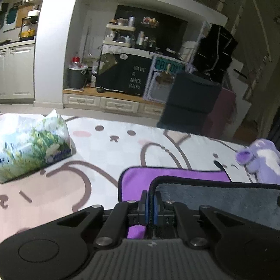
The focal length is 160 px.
**I'd like the distance from the camera to the spot at pixel (x=43, y=199). I need it in meters. No need to be exact. Format: JSON**
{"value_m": 0.23}

**Tell me the distance from the viewpoint to the tissue pack near (x=29, y=148). I need it in meters. No need to be exact. Format: JSON**
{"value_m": 0.24}

**What's the depth to the dark chair near (x=191, y=105)? I need it in meters. No need to be exact. Format: JSON**
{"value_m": 1.11}

**What's the depth to the spot at pixel (x=74, y=114)? I need it in meters. No need to be exact. Format: JSON**
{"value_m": 1.84}

**What is the depth value of the towel near (x=220, y=200)? I need it in meters. No need to be exact. Format: JSON**
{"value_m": 0.18}

**Work out how far the spot at pixel (x=206, y=28) is from the dark chair near (x=191, y=105). I need it in meters. No need to be exact. Format: JSON**
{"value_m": 1.14}

**Checking: how far is the spot at pixel (x=70, y=109) from my camera right now? I need it in meters. No need to be exact. Format: JSON**
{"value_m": 1.94}

